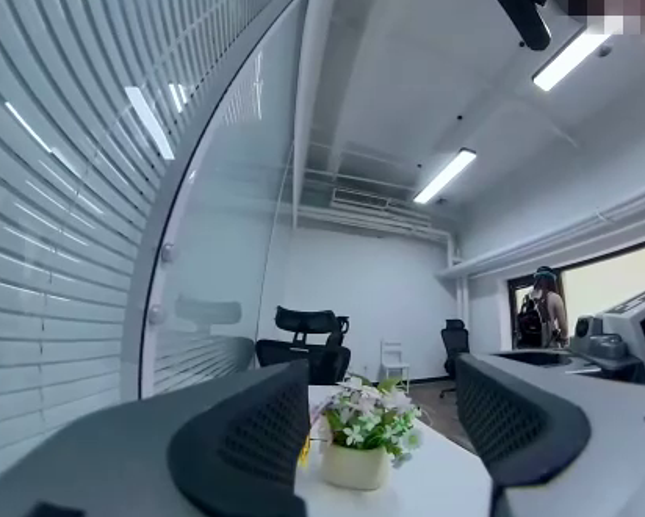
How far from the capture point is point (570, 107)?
4.477 ft

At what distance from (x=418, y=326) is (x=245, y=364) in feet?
11.464

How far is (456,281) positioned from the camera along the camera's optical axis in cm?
409.8

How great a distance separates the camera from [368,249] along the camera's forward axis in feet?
13.452

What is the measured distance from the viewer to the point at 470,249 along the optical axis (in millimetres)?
3620

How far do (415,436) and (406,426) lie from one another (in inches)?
0.97

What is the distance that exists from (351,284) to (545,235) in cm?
291.0

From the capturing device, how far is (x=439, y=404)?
8.575ft

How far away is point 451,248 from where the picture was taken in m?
3.878

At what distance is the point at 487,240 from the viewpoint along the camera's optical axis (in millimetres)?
3221

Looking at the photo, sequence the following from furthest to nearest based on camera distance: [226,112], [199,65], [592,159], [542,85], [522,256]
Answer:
[522,256], [592,159], [542,85], [226,112], [199,65]

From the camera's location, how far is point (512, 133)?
201.7cm

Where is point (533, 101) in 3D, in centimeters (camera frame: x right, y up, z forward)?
(212.4, 165.9, 152.1)

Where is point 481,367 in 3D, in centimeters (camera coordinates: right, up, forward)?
(5.3, -4.0, 6.8)

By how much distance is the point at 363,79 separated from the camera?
6.559 ft

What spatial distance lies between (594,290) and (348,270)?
359.1cm

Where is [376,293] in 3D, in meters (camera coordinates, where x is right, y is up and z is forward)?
(0.895, -0.608, 3.917)

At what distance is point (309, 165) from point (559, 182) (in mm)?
3644

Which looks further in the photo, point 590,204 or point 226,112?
point 590,204

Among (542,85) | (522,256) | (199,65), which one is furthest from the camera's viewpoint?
(522,256)

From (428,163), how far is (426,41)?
6.026 ft

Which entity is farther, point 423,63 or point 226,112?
point 423,63
